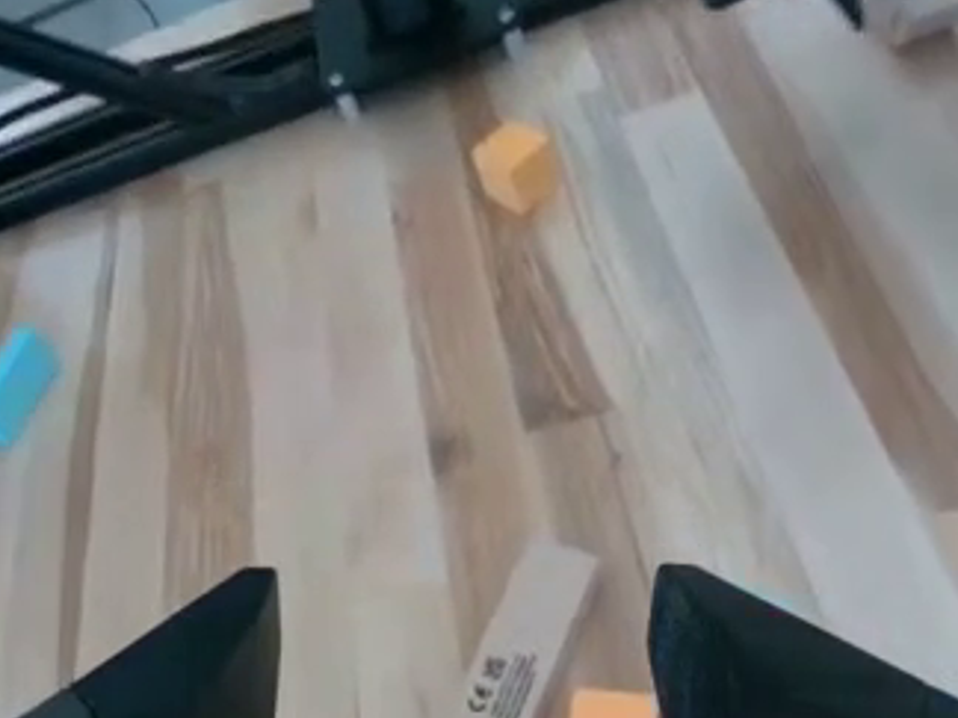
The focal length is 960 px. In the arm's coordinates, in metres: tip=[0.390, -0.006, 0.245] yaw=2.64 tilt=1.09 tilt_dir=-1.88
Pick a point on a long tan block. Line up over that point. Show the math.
Long tan block: pixel (501, 692)
Going straight down, the gripper lands: below the image
Offset right in the image ≈ -0.047 m
Offset up in the image ≈ 0.098 m
Image right, in the arm's axes = (cos(yaw), sin(yaw)) = (cos(2.64), sin(2.64)) = (-0.877, 0.481)
Image up, in the arm's axes = (-sin(yaw), cos(yaw)) = (-0.481, -0.877)
Move = offset right × image right + offset up × image up = -0.047 × (-0.877, 0.481) + 0.098 × (-0.481, -0.877) = (-0.006, -0.109) m
Target = tip + move = (0.390, -0.006) + (-0.006, -0.109) = (0.384, -0.115) m
Distance to move = √((-0.006)² + (-0.109)²) = 0.109 m
Lined up to begin with (within 0.02 m)? 0.109 ≥ 0.02, so no
